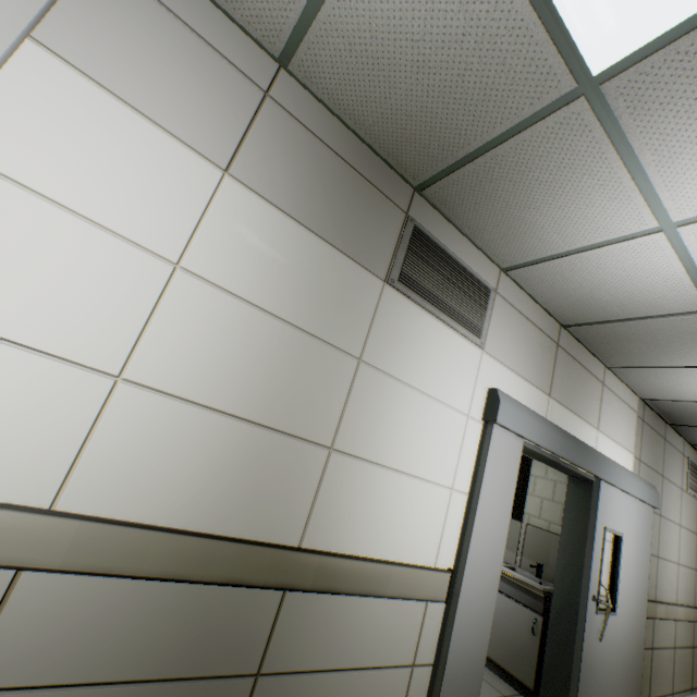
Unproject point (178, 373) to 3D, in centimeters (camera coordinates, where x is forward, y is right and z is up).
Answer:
(143, -70, -10)

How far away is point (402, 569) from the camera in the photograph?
1.95 meters

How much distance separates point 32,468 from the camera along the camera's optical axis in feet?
3.82

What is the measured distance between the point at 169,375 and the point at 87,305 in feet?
1.23

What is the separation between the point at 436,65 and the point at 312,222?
871mm

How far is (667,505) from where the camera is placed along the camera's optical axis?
4547 mm

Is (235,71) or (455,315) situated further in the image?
(455,315)

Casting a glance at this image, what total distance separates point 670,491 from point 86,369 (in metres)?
6.51

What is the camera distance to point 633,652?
3500 millimetres

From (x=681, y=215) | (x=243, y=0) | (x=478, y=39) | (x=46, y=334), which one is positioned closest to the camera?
(x=46, y=334)

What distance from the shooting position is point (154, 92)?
4.72 feet

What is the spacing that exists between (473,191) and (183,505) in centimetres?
224

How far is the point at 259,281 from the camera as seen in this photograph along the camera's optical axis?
64.7 inches

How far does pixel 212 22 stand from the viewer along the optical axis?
1.59m

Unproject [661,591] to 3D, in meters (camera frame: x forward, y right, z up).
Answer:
(4.26, 3.83, -2.97)

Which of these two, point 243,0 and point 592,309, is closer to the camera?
point 243,0

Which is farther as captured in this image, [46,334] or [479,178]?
[479,178]

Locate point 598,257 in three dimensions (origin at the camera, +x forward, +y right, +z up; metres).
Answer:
(2.29, 1.64, 0.60)

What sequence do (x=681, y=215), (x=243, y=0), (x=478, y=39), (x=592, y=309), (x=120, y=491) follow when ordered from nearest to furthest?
1. (x=120, y=491)
2. (x=478, y=39)
3. (x=243, y=0)
4. (x=681, y=215)
5. (x=592, y=309)

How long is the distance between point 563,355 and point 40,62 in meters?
3.84

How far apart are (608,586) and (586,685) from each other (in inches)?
34.7

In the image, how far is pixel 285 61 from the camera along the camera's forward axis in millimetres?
1738

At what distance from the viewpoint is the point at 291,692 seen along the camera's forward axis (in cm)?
161
